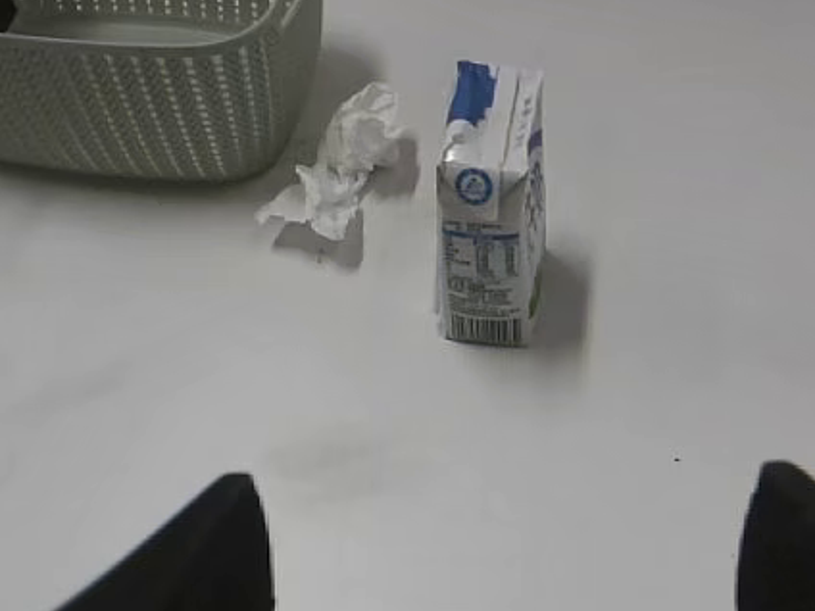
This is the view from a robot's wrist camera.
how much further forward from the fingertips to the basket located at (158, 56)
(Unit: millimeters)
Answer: The forward distance from the fingertips along the approach axis to the basket located at (158, 56) is 295 millimeters.
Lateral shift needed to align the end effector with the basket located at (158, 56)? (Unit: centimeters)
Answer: Seen from the wrist camera, the basket located at (158, 56) is offset from the fingertips by 13.4 centimeters left.
